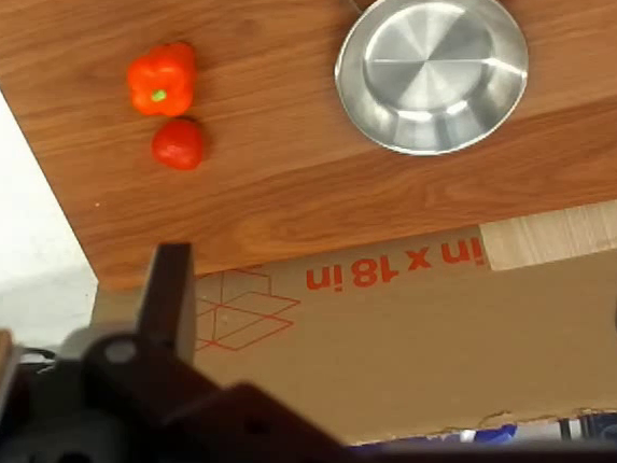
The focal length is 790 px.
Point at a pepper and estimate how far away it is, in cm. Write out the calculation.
Pixel: (163, 69)
Opposite edges: (160, 45), (160, 114)
Size in pixels = 114 - 45 = 69 px
Physical size ≈ 4.9 cm
Distance = focal length * physical size / size in pixels = 790 * 4.9 / 69 = 56.1 cm
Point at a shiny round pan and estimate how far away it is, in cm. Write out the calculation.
Pixel: (430, 74)
Opposite edges: (341, 97), (523, 38)
Size in pixels = sqrt((523 - 341)^2 + (97 - 38)^2) = 191 px
Physical size ≈ 13.5 cm
Distance = focal length * physical size / size in pixels = 790 * 13.5 / 191 = 55.8 cm
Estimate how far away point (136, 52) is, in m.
0.61
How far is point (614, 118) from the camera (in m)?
0.60
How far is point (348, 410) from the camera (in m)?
0.61
